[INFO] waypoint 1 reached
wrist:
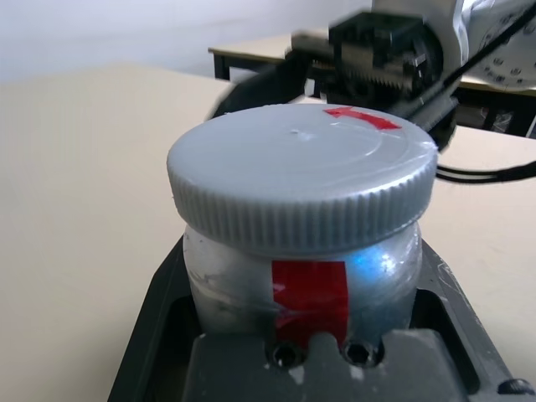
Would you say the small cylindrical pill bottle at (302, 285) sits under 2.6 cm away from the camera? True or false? false
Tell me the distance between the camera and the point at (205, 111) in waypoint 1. about 67.1 cm
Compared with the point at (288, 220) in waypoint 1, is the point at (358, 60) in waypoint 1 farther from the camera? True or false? true
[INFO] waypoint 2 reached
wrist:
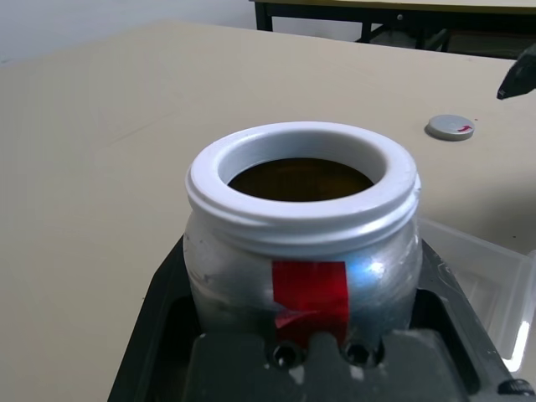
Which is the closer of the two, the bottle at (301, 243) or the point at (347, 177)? the bottle at (301, 243)
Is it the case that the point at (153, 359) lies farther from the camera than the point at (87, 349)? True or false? false
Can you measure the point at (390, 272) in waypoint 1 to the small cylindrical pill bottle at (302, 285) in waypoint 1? about 2.0 cm
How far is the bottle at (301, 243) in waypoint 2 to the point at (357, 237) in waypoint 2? about 1.1 cm
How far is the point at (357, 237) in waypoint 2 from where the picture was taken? about 6.5 cm
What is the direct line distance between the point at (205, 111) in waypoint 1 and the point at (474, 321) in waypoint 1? about 66.1 cm
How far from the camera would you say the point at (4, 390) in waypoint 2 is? about 18.2 cm
